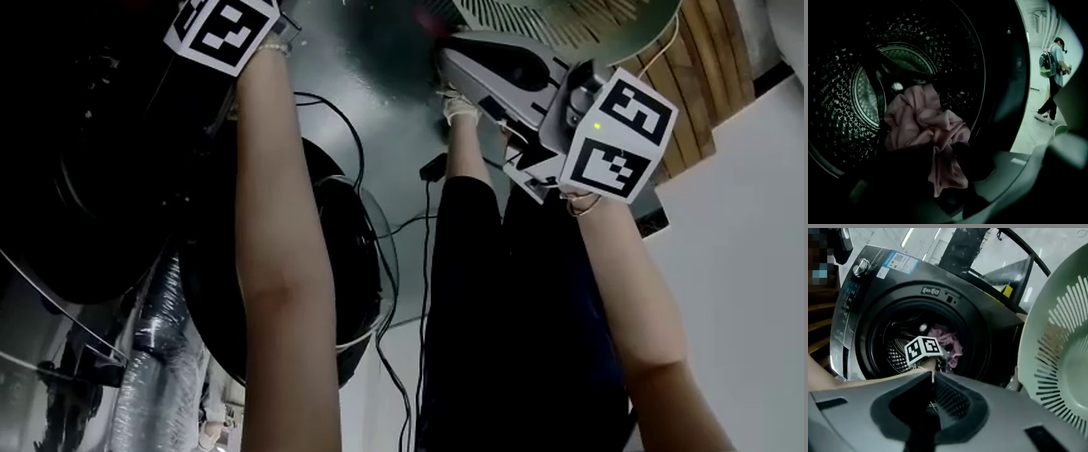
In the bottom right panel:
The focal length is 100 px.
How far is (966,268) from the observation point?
0.382 metres

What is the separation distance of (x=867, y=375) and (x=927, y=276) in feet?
1.396

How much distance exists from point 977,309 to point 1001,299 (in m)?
0.325

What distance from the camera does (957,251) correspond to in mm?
340

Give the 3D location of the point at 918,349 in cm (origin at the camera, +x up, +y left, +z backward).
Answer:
(-2.7, 7.6, -24.8)

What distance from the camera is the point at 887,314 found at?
261 millimetres

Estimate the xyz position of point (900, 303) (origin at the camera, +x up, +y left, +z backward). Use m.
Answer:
(0.111, 0.145, -0.260)

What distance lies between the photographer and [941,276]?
0.255 meters

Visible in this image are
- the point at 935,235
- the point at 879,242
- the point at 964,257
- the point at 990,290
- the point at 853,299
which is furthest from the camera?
the point at 935,235

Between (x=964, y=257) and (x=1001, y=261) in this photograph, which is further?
(x=1001, y=261)

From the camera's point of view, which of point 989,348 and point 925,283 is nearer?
point 925,283

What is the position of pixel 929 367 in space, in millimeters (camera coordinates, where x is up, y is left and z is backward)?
(-78, 50, -268)

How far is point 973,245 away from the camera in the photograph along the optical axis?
334 mm

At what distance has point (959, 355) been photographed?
1.239 feet

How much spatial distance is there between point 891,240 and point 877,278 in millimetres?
3365

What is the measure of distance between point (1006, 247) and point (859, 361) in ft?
8.584

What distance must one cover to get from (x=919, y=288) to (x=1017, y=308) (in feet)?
1.940

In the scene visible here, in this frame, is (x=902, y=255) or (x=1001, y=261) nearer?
(x=902, y=255)

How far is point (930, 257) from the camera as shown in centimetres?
434.9

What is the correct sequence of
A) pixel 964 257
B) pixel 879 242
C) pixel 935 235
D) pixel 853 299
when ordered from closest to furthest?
pixel 853 299
pixel 964 257
pixel 879 242
pixel 935 235

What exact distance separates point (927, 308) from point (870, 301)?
18.8 cm

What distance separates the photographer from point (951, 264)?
14.39 inches

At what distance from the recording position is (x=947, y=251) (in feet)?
1.101
